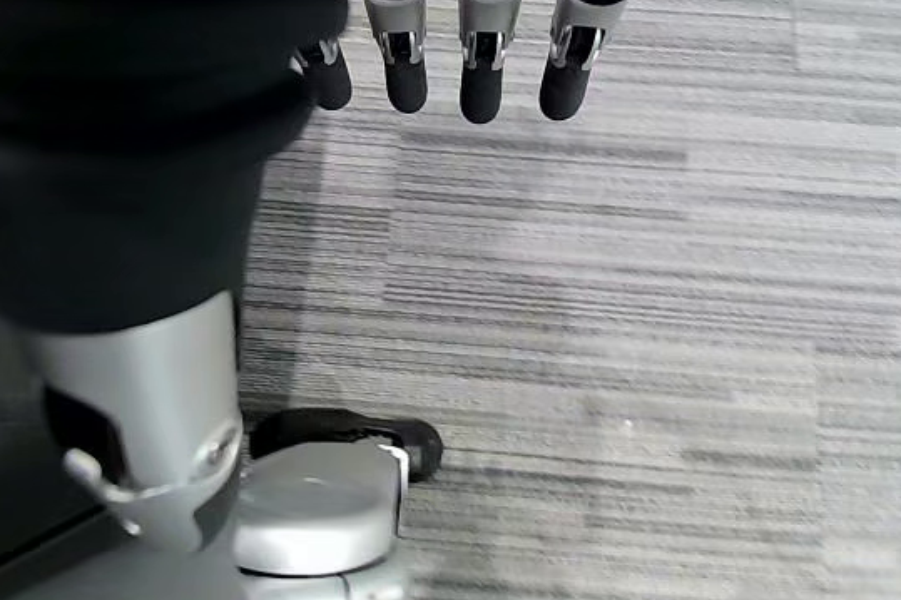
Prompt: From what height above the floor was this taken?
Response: 57.7 cm

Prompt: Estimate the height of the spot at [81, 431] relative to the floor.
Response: 50.6 cm

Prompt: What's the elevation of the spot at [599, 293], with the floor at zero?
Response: 0.0 cm

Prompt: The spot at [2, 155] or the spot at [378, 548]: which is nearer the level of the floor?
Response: the spot at [378, 548]

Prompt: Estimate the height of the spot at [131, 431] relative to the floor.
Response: 50.3 cm

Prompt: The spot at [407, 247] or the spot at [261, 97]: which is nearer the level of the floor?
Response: the spot at [407, 247]

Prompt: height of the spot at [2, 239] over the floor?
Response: 53.0 cm

